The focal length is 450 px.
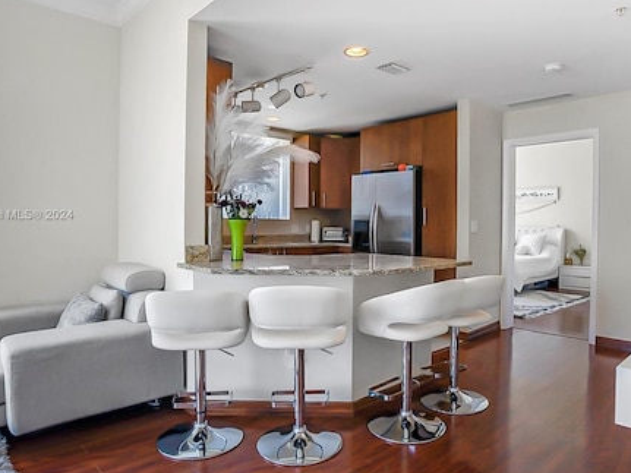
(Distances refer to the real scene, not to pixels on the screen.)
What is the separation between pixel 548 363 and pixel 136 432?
3141mm

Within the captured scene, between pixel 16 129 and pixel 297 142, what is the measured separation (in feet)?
11.4

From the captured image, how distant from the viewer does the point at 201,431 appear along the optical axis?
243 centimetres

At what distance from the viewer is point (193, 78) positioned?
280cm

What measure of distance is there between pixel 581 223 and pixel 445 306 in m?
6.47

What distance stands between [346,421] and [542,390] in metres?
1.50

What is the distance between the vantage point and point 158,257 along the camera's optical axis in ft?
10.4

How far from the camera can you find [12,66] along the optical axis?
3.32 m

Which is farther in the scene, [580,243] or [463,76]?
[580,243]

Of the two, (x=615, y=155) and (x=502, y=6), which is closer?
(x=502, y=6)

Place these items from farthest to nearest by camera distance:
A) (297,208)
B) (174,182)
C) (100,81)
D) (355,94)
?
(297,208)
(355,94)
(100,81)
(174,182)

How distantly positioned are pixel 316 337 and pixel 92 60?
9.56 ft

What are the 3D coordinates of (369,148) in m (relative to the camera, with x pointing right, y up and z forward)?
(0.70, 1.12, 5.58)

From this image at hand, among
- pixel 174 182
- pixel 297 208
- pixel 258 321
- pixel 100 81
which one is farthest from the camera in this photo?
pixel 297 208

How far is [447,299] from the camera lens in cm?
237

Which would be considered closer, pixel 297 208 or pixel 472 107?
pixel 472 107

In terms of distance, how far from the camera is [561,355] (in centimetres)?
391

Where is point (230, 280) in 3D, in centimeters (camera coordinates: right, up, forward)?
(-50, -26, 277)

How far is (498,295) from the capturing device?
9.13ft

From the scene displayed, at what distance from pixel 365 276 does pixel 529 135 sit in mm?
3105

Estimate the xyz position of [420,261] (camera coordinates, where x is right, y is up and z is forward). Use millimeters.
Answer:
(748, -171, 3090)

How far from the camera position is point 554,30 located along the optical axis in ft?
8.78

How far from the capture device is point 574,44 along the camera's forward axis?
9.48ft
